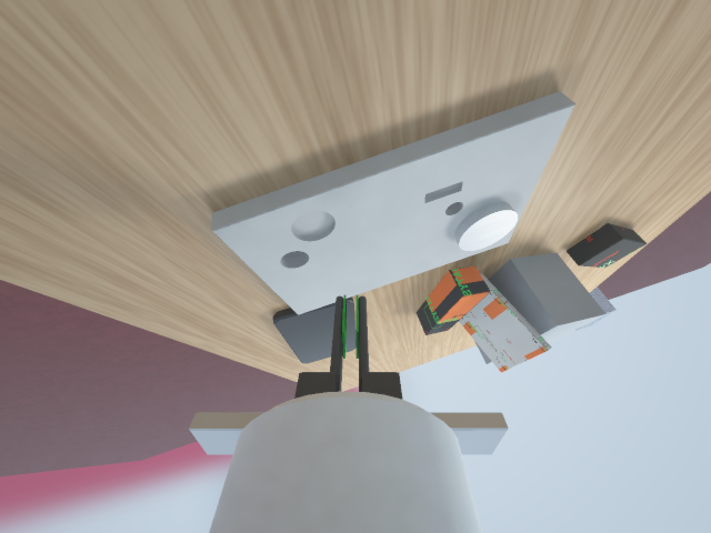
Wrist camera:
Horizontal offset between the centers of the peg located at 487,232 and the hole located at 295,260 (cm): 12.6
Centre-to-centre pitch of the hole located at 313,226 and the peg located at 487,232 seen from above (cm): 11.6
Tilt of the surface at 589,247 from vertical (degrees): 0
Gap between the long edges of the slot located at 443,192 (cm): 0.7
